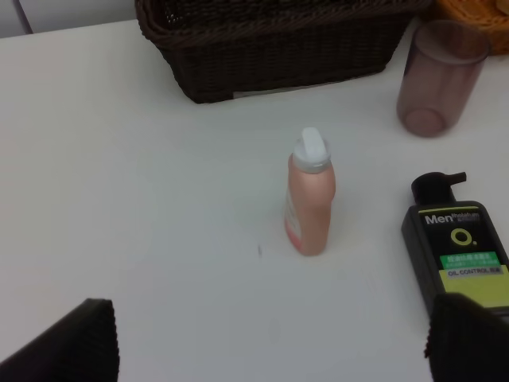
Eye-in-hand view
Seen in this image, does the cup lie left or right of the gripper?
right
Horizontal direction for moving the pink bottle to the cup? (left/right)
right
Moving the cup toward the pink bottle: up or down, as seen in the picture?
down
